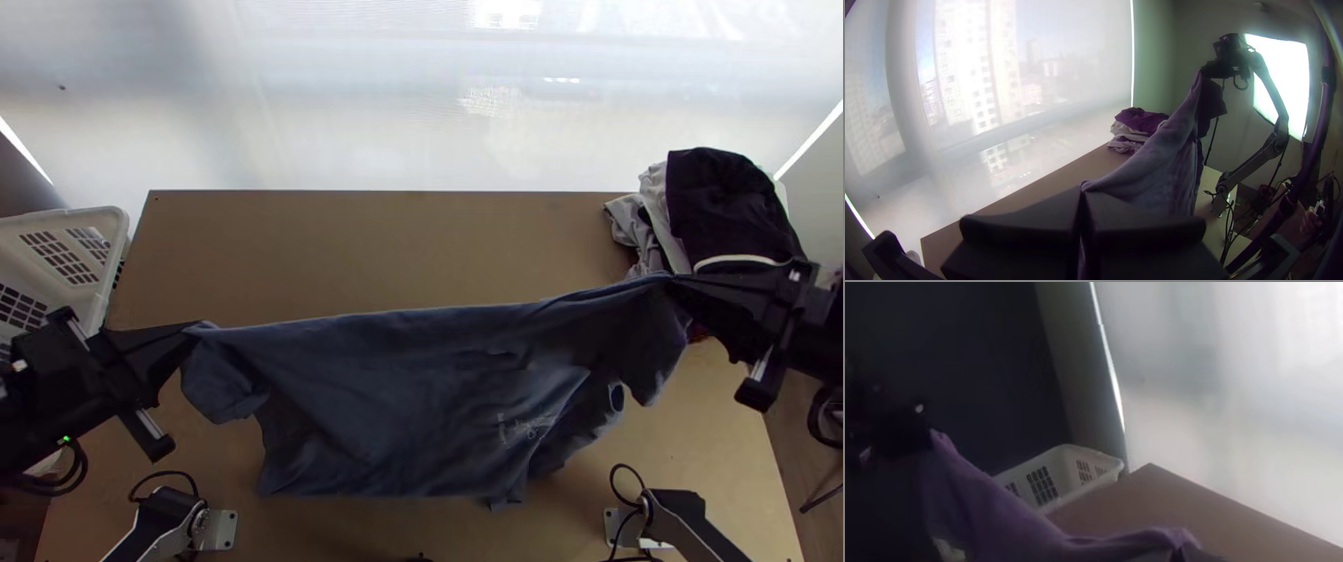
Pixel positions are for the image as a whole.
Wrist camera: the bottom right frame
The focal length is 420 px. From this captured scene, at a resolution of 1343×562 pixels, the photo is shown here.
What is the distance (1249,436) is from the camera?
98.4 centimetres

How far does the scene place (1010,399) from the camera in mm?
1898

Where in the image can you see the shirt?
[1021,534]

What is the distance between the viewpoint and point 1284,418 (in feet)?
2.836

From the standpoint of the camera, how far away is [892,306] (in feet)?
5.227

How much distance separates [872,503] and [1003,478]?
765mm

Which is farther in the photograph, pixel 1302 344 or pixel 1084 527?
pixel 1084 527

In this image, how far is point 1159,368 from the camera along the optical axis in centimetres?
122.2

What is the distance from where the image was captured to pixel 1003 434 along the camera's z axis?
6.284 ft

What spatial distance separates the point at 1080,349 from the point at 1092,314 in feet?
0.702

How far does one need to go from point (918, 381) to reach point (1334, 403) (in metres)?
1.588

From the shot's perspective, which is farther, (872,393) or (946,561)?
(946,561)

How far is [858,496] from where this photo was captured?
163.8cm

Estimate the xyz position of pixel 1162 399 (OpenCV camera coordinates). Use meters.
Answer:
(0.208, -0.070, 1.274)

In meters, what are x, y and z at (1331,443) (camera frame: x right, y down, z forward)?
(0.489, 0.040, 0.768)

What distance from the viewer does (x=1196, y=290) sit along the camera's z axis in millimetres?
971

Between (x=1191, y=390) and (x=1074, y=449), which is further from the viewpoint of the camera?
(x=1074, y=449)

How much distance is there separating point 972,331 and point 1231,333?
121.3 centimetres
